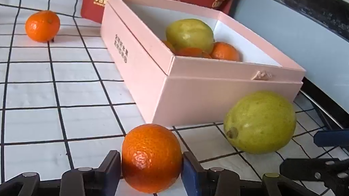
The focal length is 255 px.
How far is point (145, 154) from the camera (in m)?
0.131
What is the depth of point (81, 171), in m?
0.101
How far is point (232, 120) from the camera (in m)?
0.209
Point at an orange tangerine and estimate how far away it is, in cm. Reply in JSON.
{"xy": [151, 158], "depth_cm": 13.1}
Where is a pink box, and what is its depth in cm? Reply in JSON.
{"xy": [202, 91], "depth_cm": 21.3}
